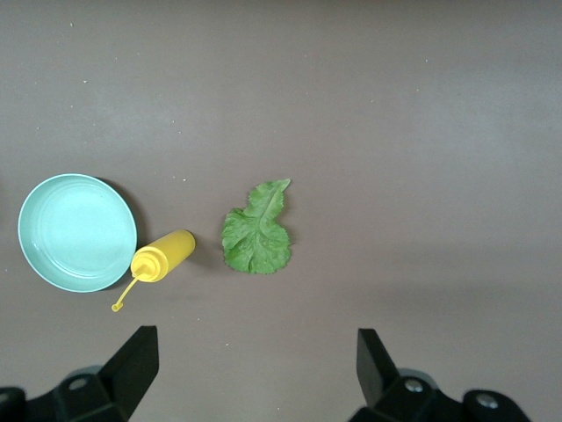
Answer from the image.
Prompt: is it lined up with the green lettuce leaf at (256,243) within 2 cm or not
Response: no

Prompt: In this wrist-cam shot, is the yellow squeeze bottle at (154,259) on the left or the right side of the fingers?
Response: left

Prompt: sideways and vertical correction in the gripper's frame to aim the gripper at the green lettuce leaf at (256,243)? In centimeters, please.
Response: left by 3 cm; down by 4 cm

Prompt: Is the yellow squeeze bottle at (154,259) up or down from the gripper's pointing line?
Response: down

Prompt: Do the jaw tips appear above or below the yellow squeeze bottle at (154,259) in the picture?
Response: below

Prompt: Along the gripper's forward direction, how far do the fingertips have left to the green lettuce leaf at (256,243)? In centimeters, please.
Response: about 39 cm

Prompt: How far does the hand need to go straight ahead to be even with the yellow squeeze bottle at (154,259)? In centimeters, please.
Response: about 26 cm

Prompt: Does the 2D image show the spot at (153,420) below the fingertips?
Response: yes

